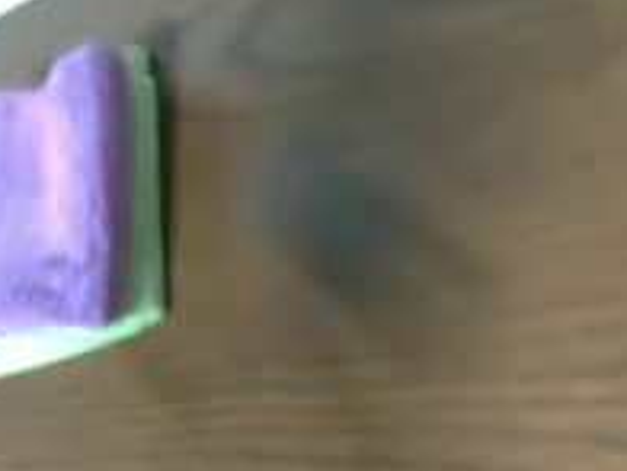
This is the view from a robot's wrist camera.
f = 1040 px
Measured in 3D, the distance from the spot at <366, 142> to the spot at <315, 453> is 5.7 inches.
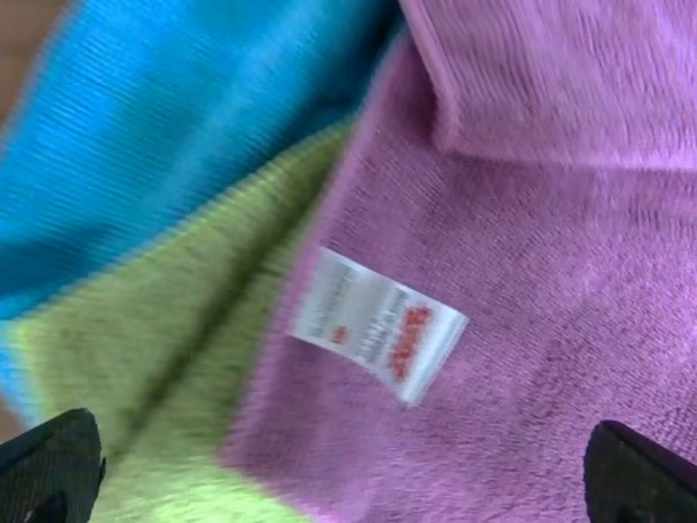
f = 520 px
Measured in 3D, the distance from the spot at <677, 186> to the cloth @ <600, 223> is 1.1 inches.
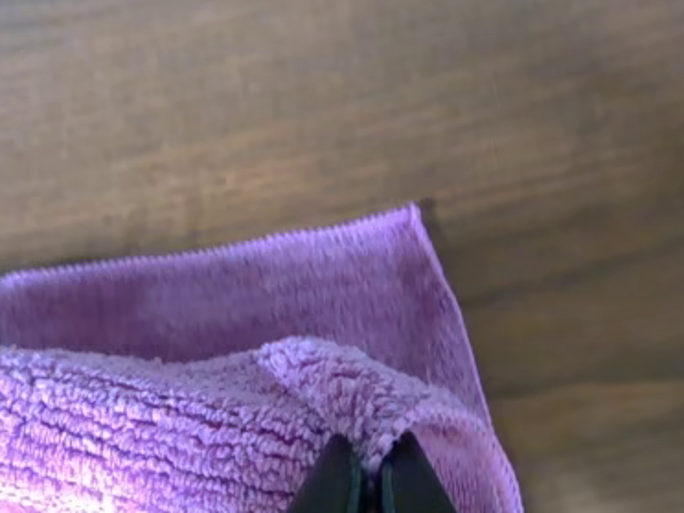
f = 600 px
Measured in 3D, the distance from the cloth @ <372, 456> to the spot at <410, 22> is 7.2 inches.
